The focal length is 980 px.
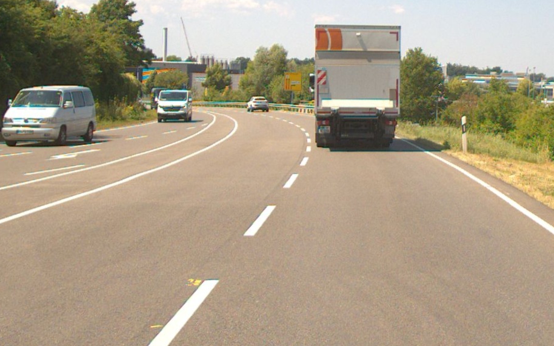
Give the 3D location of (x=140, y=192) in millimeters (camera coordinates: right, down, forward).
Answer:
(-2184, 280, 16225)

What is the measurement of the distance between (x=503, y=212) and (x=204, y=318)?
22.3 ft

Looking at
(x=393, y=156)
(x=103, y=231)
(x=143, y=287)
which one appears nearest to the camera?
(x=143, y=287)

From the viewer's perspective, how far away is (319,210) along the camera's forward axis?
1321 centimetres

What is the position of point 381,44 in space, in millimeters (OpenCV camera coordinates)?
(3028, -3553, 28209)

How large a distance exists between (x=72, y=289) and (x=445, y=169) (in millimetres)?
13585

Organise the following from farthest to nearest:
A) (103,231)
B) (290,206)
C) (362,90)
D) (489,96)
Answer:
(489,96)
(362,90)
(290,206)
(103,231)

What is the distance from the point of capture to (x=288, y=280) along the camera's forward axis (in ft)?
26.7

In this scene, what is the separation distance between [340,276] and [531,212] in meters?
5.08

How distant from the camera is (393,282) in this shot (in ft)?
26.4

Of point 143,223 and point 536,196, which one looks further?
point 536,196

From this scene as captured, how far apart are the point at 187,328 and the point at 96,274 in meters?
2.31

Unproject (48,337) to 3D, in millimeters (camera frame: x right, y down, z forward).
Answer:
(-1420, 978, 6461)

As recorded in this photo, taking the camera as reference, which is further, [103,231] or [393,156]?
[393,156]

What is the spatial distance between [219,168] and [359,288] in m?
13.3

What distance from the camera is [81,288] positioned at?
804cm

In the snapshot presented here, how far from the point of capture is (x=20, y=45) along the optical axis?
49901 mm

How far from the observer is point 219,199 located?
1485 centimetres

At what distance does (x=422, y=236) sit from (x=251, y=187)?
6.31 meters

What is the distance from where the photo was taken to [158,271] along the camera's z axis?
8737mm

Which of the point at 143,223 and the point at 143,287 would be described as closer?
the point at 143,287

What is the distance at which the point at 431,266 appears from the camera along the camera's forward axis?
8.69m

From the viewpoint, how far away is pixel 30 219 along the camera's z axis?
41.5 feet
